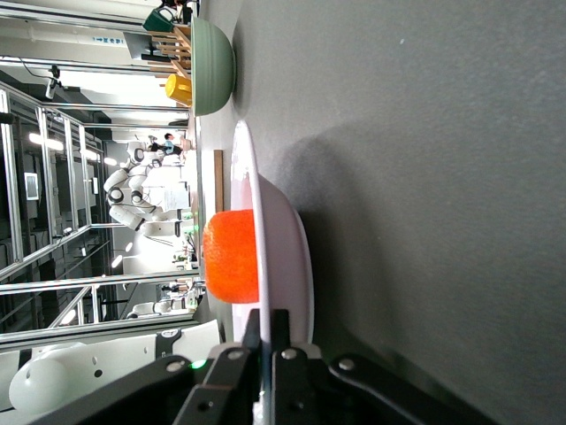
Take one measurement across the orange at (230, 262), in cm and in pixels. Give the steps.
True span ≈ 6.2 cm
Edges: (227, 210), (233, 304)
Span in pixels = √((233 − 227)² + (304 − 210)²) = 94 px
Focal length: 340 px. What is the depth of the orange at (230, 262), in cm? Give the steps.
Distance from the camera = focal length × true span / span in pixels = 340 × 6.2 / 94 = 22.4 cm
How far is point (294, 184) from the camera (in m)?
0.24
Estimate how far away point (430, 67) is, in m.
0.11
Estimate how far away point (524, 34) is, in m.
0.08
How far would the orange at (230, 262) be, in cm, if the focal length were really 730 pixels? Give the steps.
Distance from the camera = focal length × true span / span in pixels = 730 × 6.2 / 94 = 48.1 cm
